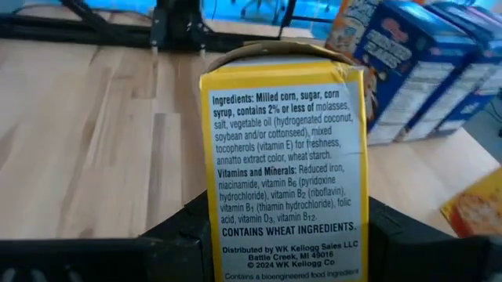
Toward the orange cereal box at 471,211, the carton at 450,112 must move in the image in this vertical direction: down.
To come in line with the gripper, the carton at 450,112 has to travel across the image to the left.
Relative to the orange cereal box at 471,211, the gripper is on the left.
